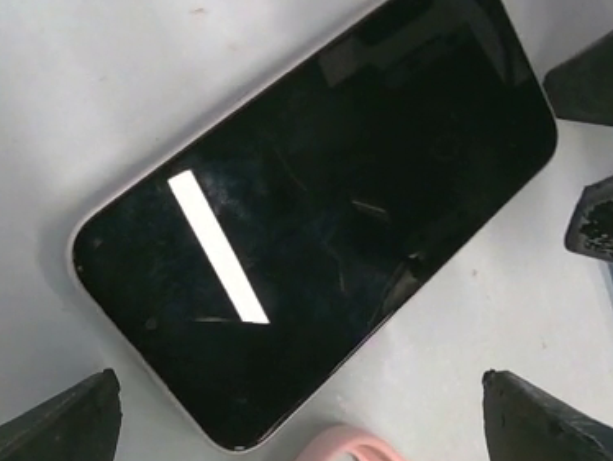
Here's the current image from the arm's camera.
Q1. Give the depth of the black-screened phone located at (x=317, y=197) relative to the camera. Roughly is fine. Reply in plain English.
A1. The black-screened phone located at (x=317, y=197) sits about 167 mm away.

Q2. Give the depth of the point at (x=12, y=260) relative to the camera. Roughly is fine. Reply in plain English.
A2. The point at (x=12, y=260) sits about 140 mm away.

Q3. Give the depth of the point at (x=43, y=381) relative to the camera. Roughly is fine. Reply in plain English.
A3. The point at (x=43, y=381) sits about 142 mm away.

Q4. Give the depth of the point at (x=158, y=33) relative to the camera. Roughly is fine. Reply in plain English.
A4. The point at (x=158, y=33) sits about 156 mm away.

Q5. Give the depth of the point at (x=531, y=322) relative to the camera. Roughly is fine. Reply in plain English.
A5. The point at (x=531, y=322) sits about 211 mm away.

